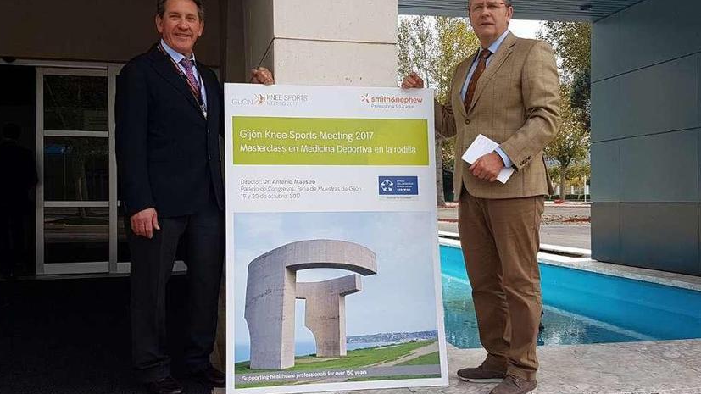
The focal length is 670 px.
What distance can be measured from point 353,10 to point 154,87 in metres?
1.09

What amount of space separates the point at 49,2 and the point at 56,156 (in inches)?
65.1

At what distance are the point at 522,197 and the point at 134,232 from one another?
5.44 ft

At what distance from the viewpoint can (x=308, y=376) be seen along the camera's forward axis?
2797 millimetres

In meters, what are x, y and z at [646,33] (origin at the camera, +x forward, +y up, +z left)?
(7.77, 1.91, -3.45)

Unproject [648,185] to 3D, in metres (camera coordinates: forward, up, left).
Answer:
(7.78, 0.13, -3.48)

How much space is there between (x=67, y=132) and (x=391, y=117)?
5.43m

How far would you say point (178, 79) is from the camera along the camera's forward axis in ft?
9.51

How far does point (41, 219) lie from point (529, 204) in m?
6.09

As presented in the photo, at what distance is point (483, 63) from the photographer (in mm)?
2958

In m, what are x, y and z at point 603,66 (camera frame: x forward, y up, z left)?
(8.58, 1.68, -3.25)

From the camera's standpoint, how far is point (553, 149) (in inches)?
985

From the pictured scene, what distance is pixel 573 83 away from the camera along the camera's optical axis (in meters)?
21.2

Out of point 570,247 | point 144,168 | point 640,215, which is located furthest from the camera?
point 570,247

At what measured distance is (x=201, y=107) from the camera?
9.64 feet

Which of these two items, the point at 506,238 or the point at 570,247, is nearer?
the point at 506,238

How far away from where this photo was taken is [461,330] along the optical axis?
5294 millimetres

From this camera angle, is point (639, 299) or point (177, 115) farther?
point (639, 299)

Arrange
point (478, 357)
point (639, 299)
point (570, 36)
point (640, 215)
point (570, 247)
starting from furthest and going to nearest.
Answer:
point (570, 36)
point (570, 247)
point (640, 215)
point (639, 299)
point (478, 357)

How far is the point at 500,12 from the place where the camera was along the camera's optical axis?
2.86 metres

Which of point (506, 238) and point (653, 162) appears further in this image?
point (653, 162)

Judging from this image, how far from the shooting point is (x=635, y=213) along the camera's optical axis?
8009 millimetres

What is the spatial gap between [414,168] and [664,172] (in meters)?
5.57
